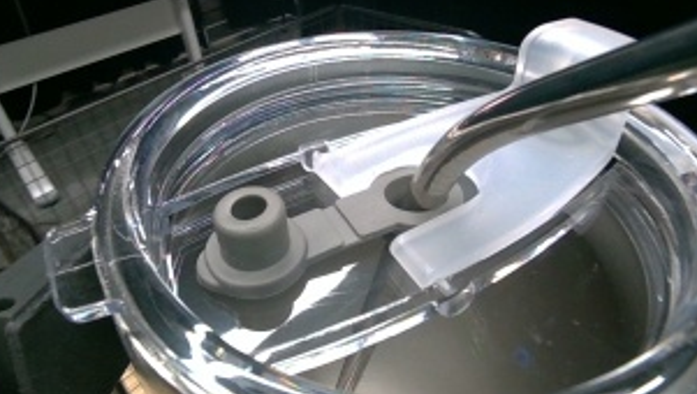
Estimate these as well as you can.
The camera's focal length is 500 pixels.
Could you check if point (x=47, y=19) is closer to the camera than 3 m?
yes
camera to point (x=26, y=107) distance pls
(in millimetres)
1896 mm
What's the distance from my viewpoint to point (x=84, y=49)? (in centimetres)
181.6 cm
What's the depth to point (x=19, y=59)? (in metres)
1.687 m
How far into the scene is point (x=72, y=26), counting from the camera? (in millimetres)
1757 mm
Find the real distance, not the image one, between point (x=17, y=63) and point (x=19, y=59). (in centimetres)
1.8 cm
